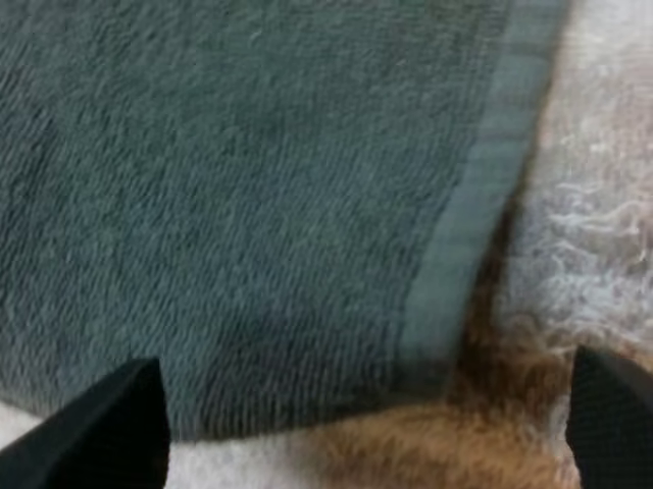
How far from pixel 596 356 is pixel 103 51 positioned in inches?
6.05

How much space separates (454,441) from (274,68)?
0.339ft

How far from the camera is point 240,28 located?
16.6cm

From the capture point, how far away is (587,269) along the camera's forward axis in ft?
0.45

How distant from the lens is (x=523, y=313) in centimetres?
14.1

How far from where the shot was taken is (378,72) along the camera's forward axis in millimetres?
153

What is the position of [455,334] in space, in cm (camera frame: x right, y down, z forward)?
(2.8, 1.9, 14.4)

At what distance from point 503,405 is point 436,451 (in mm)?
20

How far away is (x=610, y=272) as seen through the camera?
135 mm

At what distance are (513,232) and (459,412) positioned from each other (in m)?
0.04

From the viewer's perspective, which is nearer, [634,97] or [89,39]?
[634,97]

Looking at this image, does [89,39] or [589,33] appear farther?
[89,39]

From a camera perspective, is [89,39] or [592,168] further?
[89,39]

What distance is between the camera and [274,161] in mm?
162

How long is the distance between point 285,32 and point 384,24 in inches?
1.04

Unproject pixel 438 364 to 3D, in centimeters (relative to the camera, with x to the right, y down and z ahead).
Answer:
(2.4, 2.6, 14.6)

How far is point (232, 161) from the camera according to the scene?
165 mm

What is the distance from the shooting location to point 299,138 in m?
0.16

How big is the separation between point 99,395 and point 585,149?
0.11 meters

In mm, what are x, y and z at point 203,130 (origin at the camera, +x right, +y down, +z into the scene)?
(-35, -33, 168)

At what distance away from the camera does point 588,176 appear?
13.6cm
